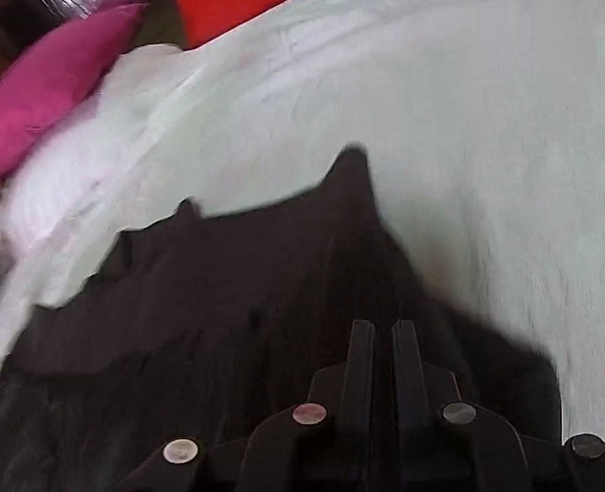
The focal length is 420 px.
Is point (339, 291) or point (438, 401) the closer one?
point (438, 401)

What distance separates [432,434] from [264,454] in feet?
0.10

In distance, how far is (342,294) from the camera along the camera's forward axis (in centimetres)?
16.8

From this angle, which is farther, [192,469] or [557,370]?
[557,370]

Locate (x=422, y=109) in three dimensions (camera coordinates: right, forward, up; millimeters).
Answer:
(78, 258, 91)

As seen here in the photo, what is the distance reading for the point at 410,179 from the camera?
0.24m

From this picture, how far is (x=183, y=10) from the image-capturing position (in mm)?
640

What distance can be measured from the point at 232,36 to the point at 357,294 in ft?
1.60

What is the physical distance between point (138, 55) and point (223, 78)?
0.901 ft

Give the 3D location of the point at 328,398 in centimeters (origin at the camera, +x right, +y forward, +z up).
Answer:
(0.5, 8.7, -3.3)

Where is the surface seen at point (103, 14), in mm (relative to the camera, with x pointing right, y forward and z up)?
(-403, 643, 423)

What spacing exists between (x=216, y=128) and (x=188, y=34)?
1.203 ft

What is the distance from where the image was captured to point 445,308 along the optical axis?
0.18 m

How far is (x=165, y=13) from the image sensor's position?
0.76 meters

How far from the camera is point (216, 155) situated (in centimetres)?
36.8

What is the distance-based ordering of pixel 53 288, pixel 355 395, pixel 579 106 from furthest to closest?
pixel 53 288 → pixel 579 106 → pixel 355 395

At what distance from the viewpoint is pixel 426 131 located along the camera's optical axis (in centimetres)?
24.7

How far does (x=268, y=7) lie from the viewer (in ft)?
1.83

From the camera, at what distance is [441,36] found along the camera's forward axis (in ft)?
0.93

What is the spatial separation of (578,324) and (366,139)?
0.594 ft

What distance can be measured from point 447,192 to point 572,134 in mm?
80

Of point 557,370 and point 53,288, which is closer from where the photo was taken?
point 557,370

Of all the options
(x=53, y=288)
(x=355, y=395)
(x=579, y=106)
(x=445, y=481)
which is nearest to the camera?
(x=445, y=481)
